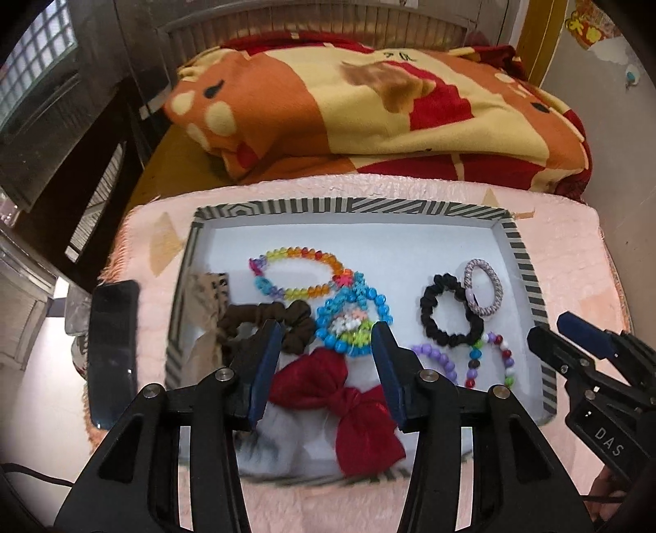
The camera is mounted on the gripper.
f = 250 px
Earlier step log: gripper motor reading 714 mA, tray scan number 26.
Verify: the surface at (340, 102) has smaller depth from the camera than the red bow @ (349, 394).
No.

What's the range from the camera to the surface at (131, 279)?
215 mm.

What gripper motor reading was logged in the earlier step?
714 mA

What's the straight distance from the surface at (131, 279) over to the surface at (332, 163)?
253 mm.

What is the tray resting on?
A pale pink cloth

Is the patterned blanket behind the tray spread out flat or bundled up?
Bundled up

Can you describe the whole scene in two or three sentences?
A white tray with a striped rim sits on a pale pink cloth, holding beaded bracelets, hair scrunchies and a bow. A dark phone-like object lies to the left of the tray, and a colourful patterned blanket is heaped behind it. Black gripper parts with blue tips reach in from the bottom and right.

